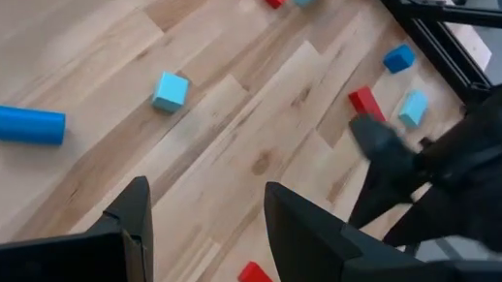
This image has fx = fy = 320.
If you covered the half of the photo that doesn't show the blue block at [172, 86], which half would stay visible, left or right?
Left.
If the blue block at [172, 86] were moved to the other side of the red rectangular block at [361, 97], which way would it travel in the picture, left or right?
Right.
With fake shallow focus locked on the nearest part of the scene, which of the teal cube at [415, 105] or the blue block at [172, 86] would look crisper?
The blue block.
